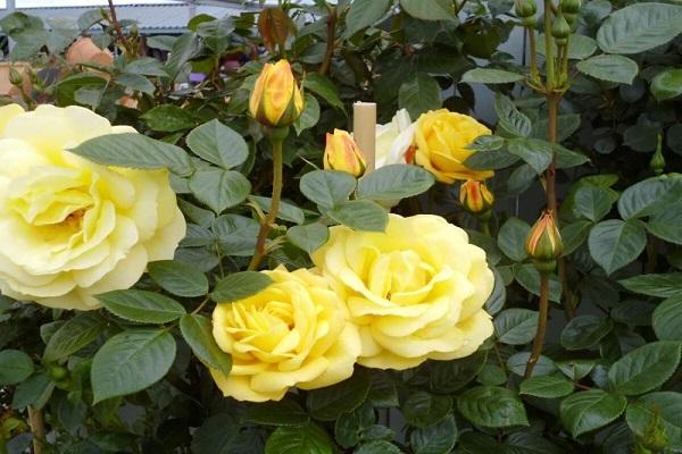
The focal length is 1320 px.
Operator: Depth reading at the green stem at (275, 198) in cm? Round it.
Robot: 73
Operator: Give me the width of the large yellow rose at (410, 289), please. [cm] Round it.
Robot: 10
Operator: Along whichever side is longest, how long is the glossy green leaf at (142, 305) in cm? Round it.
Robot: 5
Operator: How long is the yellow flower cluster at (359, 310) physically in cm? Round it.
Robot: 16
